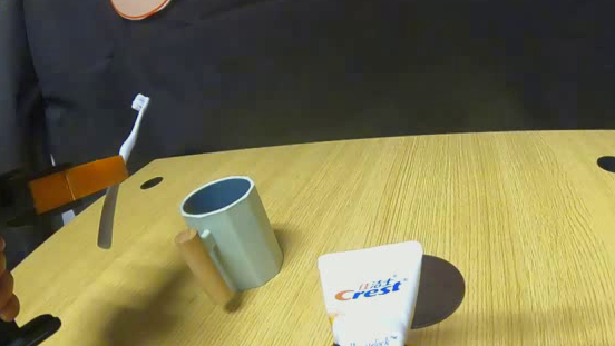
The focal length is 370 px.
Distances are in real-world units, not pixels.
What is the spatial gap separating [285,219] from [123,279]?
22.2 cm

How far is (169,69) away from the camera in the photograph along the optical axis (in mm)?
634

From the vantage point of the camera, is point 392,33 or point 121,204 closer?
point 392,33

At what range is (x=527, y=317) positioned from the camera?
0.639 ft

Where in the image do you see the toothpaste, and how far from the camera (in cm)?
(372, 323), 12.8 cm

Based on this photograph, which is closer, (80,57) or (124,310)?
(124,310)

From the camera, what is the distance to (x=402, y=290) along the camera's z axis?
135 mm

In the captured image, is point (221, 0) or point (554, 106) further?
point (221, 0)

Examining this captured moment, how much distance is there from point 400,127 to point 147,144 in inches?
22.35

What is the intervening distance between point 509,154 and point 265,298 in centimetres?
36.7

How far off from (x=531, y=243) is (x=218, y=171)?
0.50 metres

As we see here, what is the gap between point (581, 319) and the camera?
6.81 inches

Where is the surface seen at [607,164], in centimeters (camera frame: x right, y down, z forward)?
(37.3, -2.2, 33.2)

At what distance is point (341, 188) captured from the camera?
448 mm

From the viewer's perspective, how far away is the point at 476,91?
46.4 centimetres

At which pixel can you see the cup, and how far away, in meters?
[232,231], 0.289 meters

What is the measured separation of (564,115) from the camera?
16.73 inches

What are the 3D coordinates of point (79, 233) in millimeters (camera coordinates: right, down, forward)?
(-426, 111, 550)

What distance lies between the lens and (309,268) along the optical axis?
1.040 feet

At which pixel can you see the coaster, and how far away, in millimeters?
(436, 289), 249 millimeters
